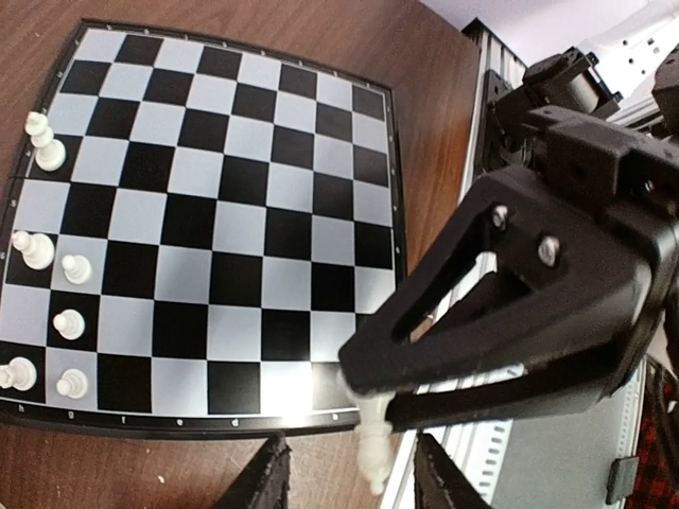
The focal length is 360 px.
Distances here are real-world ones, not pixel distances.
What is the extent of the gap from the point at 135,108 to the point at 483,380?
13.67 inches

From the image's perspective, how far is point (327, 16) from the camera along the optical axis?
30.7 centimetres

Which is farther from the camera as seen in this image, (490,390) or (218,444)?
(218,444)

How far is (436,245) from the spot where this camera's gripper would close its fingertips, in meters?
0.066

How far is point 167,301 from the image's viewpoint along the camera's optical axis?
180 mm

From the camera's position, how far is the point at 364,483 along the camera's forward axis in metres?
0.226

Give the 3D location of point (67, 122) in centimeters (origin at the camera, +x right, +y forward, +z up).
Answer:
(-17.9, 16.6, 9.0)

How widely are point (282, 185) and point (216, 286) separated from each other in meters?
0.080

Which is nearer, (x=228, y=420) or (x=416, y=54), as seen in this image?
(x=228, y=420)

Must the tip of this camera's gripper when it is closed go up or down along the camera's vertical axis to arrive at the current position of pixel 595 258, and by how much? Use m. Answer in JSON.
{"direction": "up", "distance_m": 0.055}

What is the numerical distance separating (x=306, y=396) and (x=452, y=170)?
25.1 centimetres

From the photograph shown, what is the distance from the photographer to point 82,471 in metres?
0.145

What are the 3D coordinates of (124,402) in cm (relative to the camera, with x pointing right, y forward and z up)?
(-12.1, 15.7, -7.4)

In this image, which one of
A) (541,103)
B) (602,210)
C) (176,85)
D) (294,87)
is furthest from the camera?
(541,103)

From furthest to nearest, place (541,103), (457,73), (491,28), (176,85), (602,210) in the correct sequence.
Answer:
(491,28)
(457,73)
(541,103)
(176,85)
(602,210)

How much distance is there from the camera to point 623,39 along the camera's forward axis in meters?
0.217

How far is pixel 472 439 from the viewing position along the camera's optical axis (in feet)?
0.904

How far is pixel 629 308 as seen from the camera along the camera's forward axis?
0.067m

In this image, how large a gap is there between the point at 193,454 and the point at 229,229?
0.457 feet

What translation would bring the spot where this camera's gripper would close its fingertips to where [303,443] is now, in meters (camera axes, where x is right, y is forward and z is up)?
(-0.031, 0.121, -0.065)

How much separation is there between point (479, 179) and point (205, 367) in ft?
0.545

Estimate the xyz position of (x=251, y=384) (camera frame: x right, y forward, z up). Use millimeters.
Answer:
(-56, 193, -69)

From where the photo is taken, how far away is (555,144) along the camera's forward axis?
88mm

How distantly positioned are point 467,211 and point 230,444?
18.8 centimetres

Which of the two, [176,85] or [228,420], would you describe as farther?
[176,85]

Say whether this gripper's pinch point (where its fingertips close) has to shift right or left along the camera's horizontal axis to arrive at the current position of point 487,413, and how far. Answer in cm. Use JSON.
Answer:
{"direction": "right", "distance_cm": 3.9}

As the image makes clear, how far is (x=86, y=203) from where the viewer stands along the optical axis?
0.167 meters
